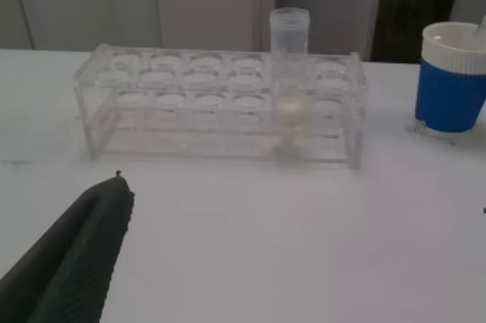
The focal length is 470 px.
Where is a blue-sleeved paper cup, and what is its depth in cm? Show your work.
Position in the image: (462, 67)
Edge pixels: (424, 129), (473, 25)
Apparent size = sqrt((473 - 424)^2 + (129 - 25)^2) = 115 px
True size: about 10.6 cm
Depth = focal length * true size / apparent size = 470 * 10.6 / 115 = 43.3 cm
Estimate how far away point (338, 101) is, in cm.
38.8
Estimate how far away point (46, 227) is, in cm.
34.4
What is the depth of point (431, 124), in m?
0.46
